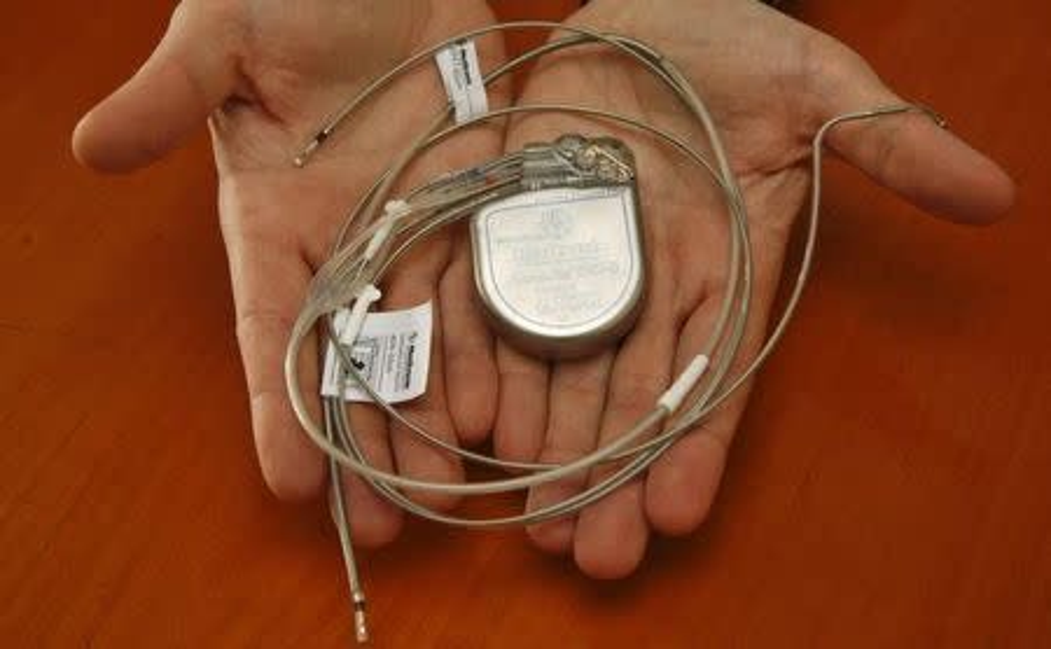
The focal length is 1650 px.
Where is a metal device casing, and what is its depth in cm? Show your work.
Location: (561, 267)
Edge pixels: (500, 335), (636, 187)
Apparent size = √((636 - 500)² + (335 - 187)²) = 201 px
True size ≈ 5.9 cm
Depth = focal length × true size / apparent size = 1650 × 5.9 / 201 = 48.4 cm
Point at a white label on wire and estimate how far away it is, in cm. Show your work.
Location: (384, 356)
Edge pixels: (323, 395), (433, 318)
Apparent size = √((433 - 323)² + (395 - 318)²) = 134 px
True size ≈ 3.9 cm
Depth = focal length × true size / apparent size = 1650 × 3.9 / 134 = 48.0 cm
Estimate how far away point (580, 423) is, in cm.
47.0
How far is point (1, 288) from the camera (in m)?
0.522
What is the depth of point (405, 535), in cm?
46.7
